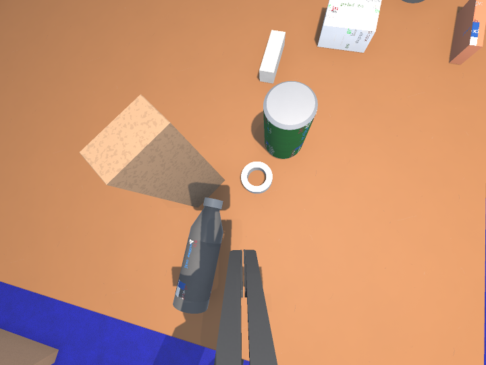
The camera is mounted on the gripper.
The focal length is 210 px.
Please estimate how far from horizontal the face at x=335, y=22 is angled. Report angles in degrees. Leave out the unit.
1
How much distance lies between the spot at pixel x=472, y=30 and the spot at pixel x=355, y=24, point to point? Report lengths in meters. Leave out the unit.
0.178
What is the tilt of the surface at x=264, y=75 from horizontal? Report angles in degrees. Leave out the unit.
90
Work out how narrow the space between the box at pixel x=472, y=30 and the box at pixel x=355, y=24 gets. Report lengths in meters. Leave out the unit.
0.141
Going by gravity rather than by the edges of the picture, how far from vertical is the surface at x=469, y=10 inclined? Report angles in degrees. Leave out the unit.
0
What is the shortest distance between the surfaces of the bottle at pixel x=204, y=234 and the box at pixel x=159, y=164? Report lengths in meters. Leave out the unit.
0.004
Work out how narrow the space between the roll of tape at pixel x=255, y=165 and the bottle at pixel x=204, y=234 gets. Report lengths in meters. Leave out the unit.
0.043
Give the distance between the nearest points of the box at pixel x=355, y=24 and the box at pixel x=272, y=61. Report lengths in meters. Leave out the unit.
0.063
